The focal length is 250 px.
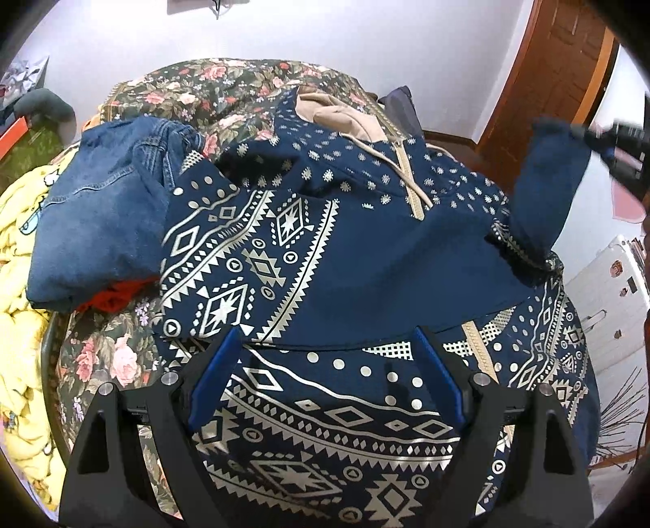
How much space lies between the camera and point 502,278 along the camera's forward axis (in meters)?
0.23

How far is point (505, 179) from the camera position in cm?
152.3

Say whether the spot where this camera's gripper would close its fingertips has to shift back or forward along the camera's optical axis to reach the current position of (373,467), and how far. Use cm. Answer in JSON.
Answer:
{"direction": "back", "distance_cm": 2.4}

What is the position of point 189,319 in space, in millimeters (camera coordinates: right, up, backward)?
(-84, -36, -135)

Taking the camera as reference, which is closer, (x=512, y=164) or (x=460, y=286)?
(x=460, y=286)

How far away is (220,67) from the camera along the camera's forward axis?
0.42 metres

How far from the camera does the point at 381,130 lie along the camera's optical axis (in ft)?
1.04

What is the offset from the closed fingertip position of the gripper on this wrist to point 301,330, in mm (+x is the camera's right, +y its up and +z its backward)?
(-16, -12, -34)

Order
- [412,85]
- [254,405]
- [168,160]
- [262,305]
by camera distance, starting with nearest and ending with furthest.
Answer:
[254,405]
[262,305]
[168,160]
[412,85]

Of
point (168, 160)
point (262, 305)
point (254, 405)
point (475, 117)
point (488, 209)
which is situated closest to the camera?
point (254, 405)

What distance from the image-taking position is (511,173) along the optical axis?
1.45 metres

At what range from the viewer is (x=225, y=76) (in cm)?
42.2

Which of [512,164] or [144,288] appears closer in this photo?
[144,288]

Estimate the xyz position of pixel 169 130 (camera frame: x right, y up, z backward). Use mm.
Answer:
(-168, 141, -201)

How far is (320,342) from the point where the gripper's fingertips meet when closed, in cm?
4.0

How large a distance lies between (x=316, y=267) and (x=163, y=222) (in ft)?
0.42

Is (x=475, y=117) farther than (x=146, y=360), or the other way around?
(x=475, y=117)

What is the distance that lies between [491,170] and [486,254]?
199.2cm

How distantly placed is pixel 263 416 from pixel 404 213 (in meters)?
0.23

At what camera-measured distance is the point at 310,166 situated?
218 millimetres

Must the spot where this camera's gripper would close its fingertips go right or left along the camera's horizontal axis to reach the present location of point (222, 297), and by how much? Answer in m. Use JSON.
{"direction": "left", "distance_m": 0.066}

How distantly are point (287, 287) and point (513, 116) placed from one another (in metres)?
2.14

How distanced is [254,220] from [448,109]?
196.2 cm

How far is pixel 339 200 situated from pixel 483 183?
232 millimetres

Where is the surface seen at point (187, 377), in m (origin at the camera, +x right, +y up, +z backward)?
(-0.046, -0.039, -0.067)

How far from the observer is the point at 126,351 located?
17.0cm

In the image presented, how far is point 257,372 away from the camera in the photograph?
148mm
